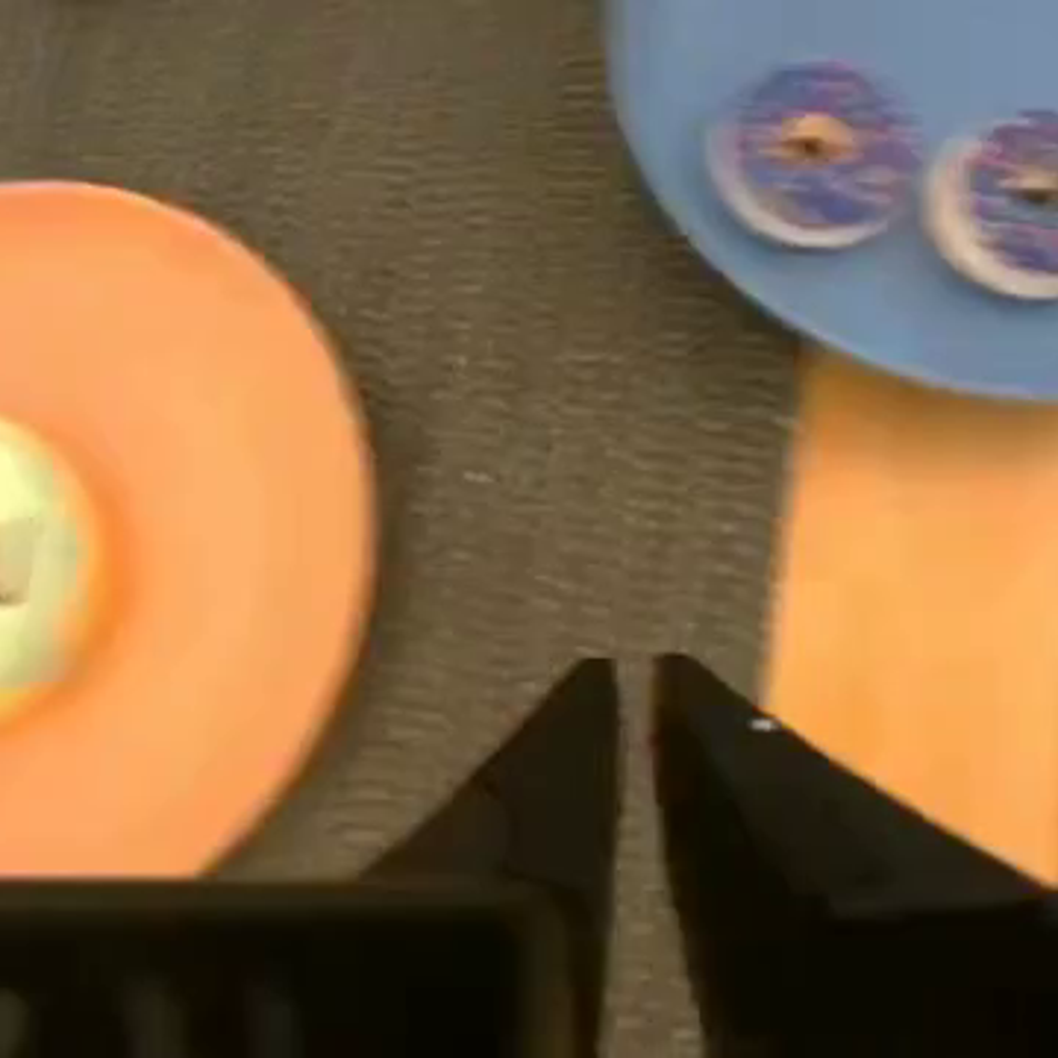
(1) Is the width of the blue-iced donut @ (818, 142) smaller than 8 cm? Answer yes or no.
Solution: yes
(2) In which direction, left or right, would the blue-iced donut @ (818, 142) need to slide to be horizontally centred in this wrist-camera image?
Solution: left
